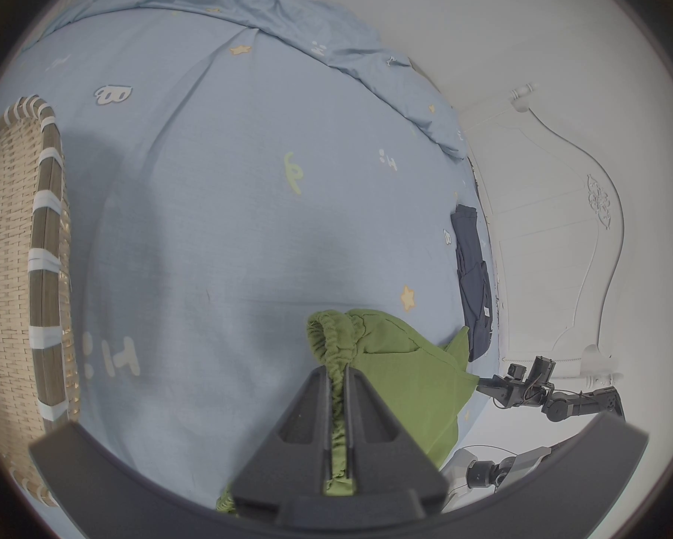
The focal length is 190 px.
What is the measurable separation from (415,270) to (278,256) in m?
0.222

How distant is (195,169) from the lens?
132 millimetres

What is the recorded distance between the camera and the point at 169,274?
0.372ft

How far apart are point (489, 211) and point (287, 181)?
99.0 cm

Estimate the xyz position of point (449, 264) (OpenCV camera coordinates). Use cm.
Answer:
(25.1, -1.2, 39.3)

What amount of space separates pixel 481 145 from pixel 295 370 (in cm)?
127.1

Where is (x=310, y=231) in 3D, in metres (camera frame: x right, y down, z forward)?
(-0.026, -0.038, 0.193)

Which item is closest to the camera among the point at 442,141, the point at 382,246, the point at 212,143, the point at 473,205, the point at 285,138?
the point at 212,143

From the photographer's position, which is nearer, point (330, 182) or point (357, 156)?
point (330, 182)

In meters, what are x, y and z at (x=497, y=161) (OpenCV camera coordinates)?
(0.807, -0.540, 0.705)

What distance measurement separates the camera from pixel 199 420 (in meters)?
0.104

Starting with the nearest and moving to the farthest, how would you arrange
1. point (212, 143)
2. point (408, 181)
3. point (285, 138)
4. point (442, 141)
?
point (212, 143) → point (285, 138) → point (408, 181) → point (442, 141)

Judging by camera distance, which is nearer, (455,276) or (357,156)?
(357,156)

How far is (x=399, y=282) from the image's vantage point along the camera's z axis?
0.267 m

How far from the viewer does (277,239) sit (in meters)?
0.170

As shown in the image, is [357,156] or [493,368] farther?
[493,368]

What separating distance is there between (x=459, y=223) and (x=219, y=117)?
547 millimetres

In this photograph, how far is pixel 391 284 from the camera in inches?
10.09

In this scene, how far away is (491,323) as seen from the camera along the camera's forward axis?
1.692 feet

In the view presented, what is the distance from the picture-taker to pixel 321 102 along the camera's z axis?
23.7 centimetres

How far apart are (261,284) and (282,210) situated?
2.87 inches

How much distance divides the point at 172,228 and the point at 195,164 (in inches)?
2.42

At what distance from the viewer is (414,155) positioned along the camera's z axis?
1.276 feet
